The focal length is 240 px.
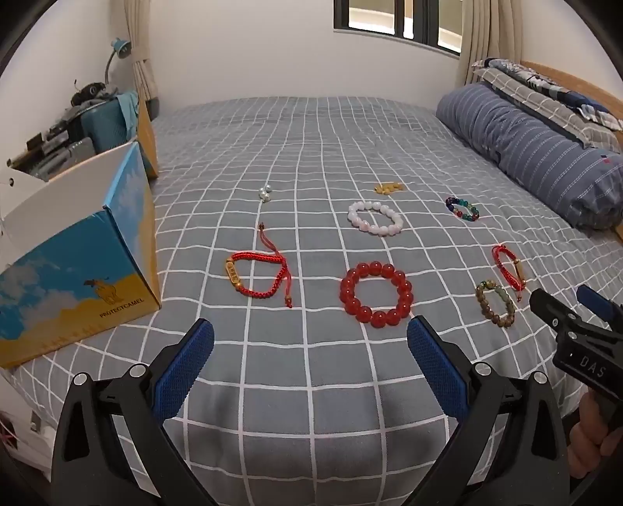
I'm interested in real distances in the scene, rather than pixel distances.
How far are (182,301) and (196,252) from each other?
6.8cm

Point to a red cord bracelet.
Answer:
[257,274]

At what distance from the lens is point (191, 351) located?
0.279 feet

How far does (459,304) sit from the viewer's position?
204 millimetres

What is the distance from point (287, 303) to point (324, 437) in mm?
119

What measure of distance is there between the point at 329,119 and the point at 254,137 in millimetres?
342

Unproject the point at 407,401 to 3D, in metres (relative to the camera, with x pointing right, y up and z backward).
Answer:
(0.070, -0.105, -0.139)

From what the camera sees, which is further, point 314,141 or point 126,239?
point 314,141

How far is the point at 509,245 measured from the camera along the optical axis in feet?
0.902

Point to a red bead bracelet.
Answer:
(376, 294)

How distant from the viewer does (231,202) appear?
0.330 m

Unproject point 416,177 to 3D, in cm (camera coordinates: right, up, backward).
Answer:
(21.7, 16.1, -43.7)

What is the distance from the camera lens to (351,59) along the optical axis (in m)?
0.872

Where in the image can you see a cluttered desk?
(58,132)

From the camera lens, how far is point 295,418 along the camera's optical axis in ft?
0.444

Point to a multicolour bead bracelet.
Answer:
(462, 208)

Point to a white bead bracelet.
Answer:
(376, 218)

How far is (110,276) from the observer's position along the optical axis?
146 millimetres

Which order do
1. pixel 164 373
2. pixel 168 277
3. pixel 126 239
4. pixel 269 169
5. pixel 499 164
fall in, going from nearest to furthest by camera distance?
pixel 164 373 → pixel 126 239 → pixel 168 277 → pixel 269 169 → pixel 499 164

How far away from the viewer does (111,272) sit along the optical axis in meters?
0.145

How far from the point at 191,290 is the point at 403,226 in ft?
0.859

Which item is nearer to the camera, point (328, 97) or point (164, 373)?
point (164, 373)
